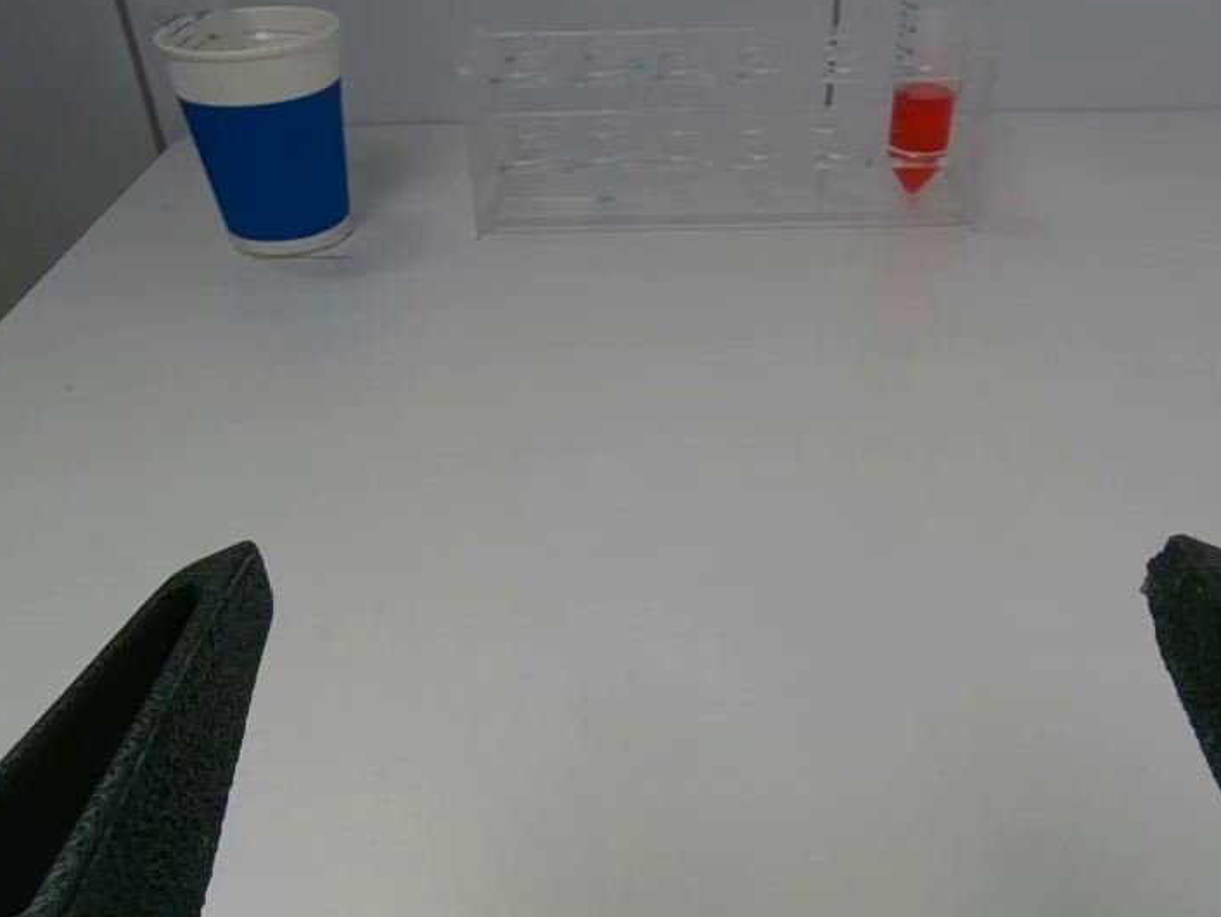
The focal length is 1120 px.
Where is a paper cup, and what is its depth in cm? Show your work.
Position in the image: (255, 66)
Edges: (193, 136), (343, 126)
Size in pixels = √((343 − 193)² + (136 − 126)²) = 150 px
True size ≈ 6.5 cm
Distance = focal length × true size / size in pixels = 1120 × 6.5 / 150 = 48.5 cm
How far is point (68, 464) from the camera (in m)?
0.39
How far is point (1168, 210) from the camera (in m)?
0.54
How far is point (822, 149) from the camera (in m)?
0.56
